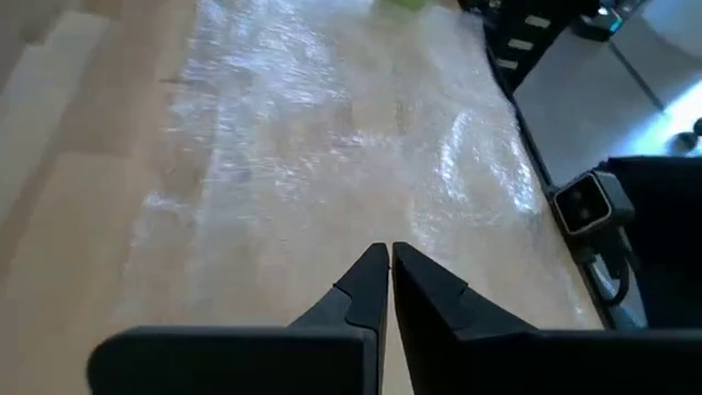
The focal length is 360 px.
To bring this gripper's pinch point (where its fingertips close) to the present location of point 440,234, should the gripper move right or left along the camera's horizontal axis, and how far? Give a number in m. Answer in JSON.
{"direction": "right", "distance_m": 0.058}

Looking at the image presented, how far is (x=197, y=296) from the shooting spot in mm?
213

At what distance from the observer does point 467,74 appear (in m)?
0.411

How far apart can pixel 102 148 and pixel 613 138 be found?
185.9 centimetres

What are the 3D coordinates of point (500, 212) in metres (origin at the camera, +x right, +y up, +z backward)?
(0.127, -0.009, -0.308)

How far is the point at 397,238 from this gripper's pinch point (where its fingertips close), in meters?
0.161

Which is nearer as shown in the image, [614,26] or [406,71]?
[406,71]

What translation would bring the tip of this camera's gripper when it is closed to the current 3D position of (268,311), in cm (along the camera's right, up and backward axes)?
(-6.3, -4.8, -10.9)

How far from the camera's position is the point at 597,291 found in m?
0.284

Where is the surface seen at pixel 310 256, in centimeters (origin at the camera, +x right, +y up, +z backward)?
(-3.0, -3.7, -24.5)

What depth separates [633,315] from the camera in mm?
274

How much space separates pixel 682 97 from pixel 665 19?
1.892 ft

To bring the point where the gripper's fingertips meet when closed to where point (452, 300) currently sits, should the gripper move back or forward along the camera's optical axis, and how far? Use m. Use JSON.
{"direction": "back", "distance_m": 0.040}

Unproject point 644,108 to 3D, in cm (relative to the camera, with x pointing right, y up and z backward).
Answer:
(144.2, 46.7, -174.5)

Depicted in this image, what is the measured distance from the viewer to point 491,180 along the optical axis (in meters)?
0.326

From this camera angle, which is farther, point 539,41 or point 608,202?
point 539,41

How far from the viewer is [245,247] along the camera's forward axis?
9.32 inches

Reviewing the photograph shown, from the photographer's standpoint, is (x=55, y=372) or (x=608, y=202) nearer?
(x=55, y=372)

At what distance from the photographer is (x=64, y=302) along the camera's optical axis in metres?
0.196

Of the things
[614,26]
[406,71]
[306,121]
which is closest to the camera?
[306,121]

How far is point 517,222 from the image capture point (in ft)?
1.006

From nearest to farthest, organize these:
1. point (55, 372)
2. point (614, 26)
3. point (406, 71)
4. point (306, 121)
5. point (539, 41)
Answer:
point (55, 372)
point (306, 121)
point (406, 71)
point (539, 41)
point (614, 26)

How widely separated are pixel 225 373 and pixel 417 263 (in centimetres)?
6.1

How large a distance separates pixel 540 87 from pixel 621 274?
1606mm

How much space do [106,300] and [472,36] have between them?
18.90 inches

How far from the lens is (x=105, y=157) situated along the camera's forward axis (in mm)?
248

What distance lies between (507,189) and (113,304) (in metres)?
0.312
